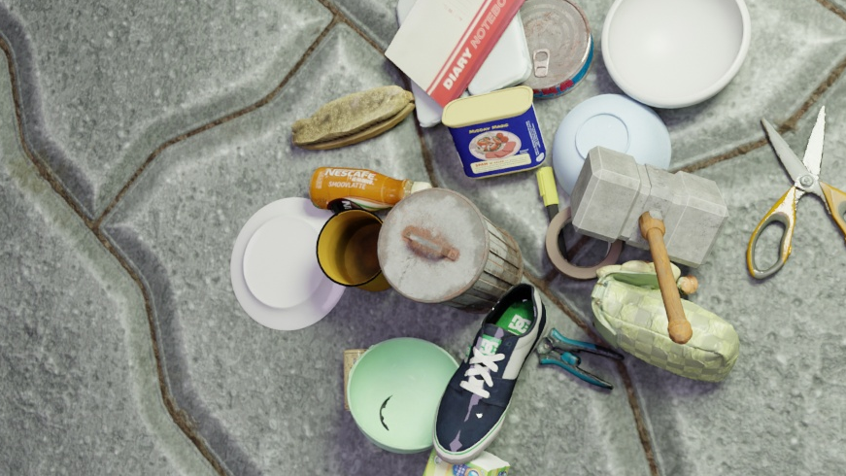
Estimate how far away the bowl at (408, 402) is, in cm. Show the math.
Edge pixels: (417, 338), (381, 448)
Actual size ~ 14.6 cm
Apparent size = sqrt((417 - 381)**2 + (448 - 338)**2) = 116 px
Focal length ~ 890 px
Depth = focal length * actual size / apparent size = 890 * 14.6 / 116 = 112.0 cm
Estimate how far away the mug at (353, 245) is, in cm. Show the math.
Edge pixels: (350, 202), (350, 287)
Actual size ~ 11.2 cm
Apparent size = 287 - 202 = 85 px
Depth = focal length * actual size / apparent size = 890 * 11.2 / 85 = 117.3 cm
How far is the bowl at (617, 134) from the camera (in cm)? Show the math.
Edge pixels: (551, 155), (665, 125)
Actual size ~ 14.7 cm
Apparent size = sqrt((665 - 551)**2 + (155 - 125)**2) = 118 px
Depth = focal length * actual size / apparent size = 890 * 14.7 / 118 = 110.9 cm
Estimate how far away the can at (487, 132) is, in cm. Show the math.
Edge pixels: (453, 144), (539, 125)
Actual size ~ 11.2 cm
Apparent size = sqrt((539 - 453)**2 + (144 - 125)**2) = 88 px
Depth = focal length * actual size / apparent size = 890 * 11.2 / 88 = 113.3 cm
